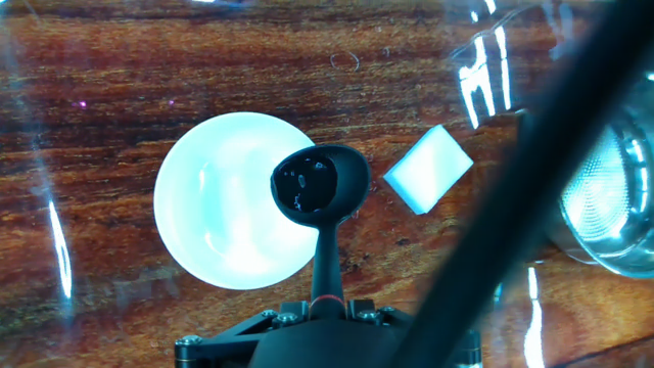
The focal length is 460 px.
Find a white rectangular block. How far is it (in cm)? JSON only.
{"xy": [427, 168], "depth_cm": 60.1}
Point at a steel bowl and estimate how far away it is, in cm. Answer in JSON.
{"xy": [613, 194], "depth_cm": 70.8}
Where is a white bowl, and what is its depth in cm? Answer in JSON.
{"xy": [221, 204], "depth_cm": 53.9}
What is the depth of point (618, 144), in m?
0.72
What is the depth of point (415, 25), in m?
0.65
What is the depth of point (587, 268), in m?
0.69
